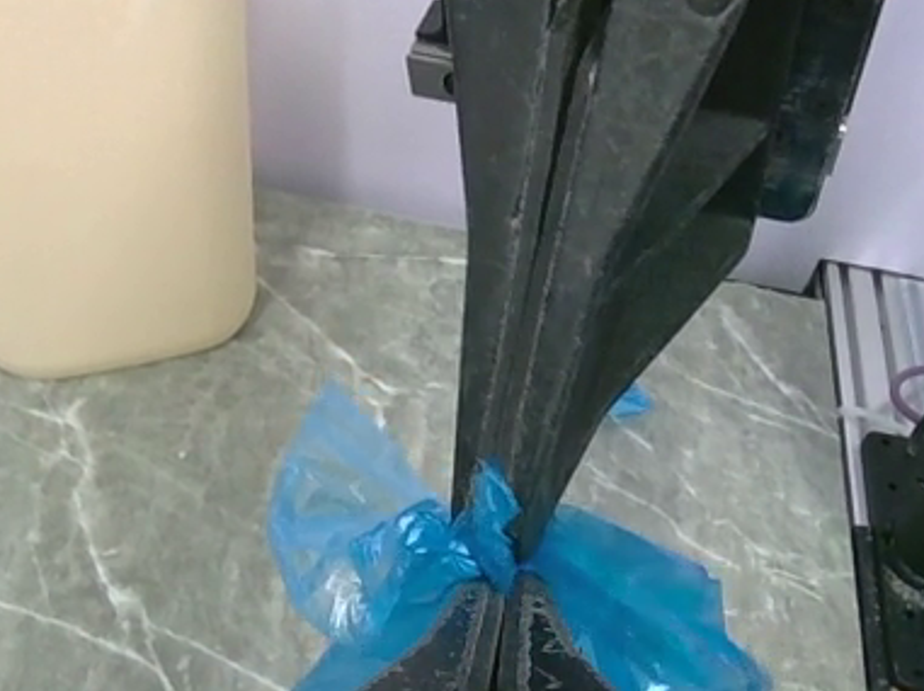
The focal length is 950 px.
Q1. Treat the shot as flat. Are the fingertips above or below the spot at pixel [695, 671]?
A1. The fingertips appear above the spot at pixel [695, 671] in the shot.

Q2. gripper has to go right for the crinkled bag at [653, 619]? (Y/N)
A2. Y

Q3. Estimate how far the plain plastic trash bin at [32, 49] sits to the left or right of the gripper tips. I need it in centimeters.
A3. Just about 23.5 cm to the left.

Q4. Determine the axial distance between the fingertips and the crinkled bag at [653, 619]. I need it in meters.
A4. Around 0.006 m forward.

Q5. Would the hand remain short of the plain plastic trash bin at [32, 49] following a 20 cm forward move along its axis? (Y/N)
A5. Y

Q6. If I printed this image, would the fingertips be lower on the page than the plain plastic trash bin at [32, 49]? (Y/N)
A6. Y.

